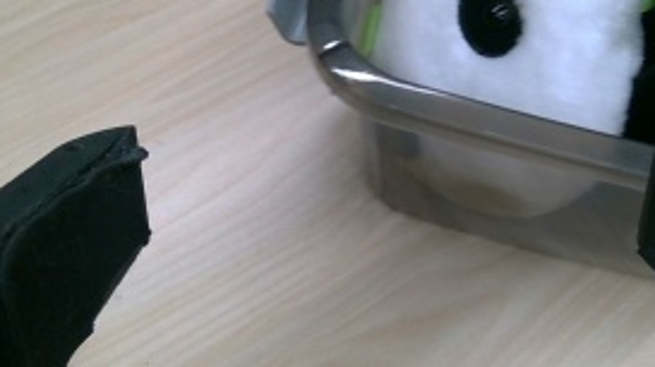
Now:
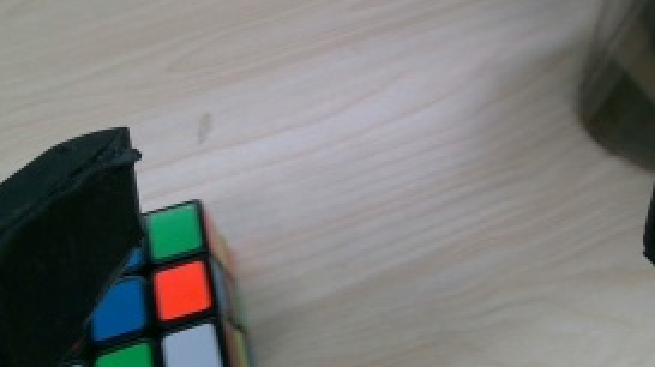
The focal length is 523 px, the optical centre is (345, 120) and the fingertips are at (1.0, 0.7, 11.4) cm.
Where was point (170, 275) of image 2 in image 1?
out of view
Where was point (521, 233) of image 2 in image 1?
[313, 302]
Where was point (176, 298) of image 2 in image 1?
out of view
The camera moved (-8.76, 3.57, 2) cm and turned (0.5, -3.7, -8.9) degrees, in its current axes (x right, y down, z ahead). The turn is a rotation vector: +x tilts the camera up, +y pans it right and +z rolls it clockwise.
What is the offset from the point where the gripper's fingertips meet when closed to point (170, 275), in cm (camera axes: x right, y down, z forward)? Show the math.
In image 1: out of view, so can't triangulate
Depth by eye: about 15.6 cm
Right of the camera = (x - centre x) * depth / focal length = (170 - 345) * 15.6 / 523 = -5.2 cm
Down from the camera = (y - centre y) * depth / focal length = (275 - 120) * 15.6 / 523 = 4.6 cm
From the fingertips = (right, down, depth) - fingertips = (-5.2, 4.6, 15.6) - (1.0, 0.7, 11.4) = (-6.2, 3.9, 4.2) cm
Would closing now pinch that exact spot? no
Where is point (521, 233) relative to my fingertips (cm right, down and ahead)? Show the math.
In image 1: (313, 302)
Lens distortion: small
With the camera's turn undone = (313, 302) rotated by (-0.5, 3.7, 8.9) degrees = (319, 302)
Parallax in x = 319 - 521 = -202 px
Pixels from centre = 319 - 345 = -26 px
Depth = (focal length * move right - pixels from centre * move ahead) / parallax = (523 * (-8.76) - (-26) * 2) / (-202) = (-4581.48 - (-52)) / (-202) = -4529.48 / (-202) = 22.4 cm
Right of the camera = (x - centre x) * depth / focal length = (521 - 345) * 22.4 / 523 = 7.5 cm
Down from the camera = (y - centre y) * depth / focal length = (233 - 120) * 22.4 / 523 = 4.8 cm
From the fingertips = (right, down, depth) - fingertips = (7.5, 4.8, 22.4) - (1.0, 0.7, 11.4) = (6.5, 4.1, 11.0) cm
Would closing now pinch that exact spot? no
